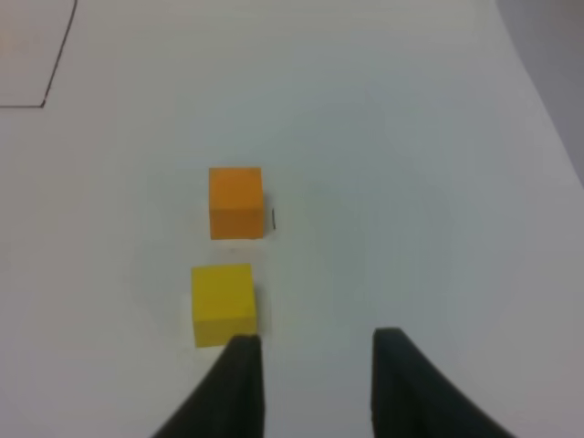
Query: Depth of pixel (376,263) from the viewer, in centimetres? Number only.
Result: 41.7
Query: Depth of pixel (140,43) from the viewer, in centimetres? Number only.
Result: 55.6
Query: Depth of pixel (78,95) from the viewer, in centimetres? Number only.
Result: 50.0
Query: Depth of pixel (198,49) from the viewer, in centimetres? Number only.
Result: 56.1
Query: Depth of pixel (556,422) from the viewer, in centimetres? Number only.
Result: 34.8
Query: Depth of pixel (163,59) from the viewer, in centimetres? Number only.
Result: 54.4
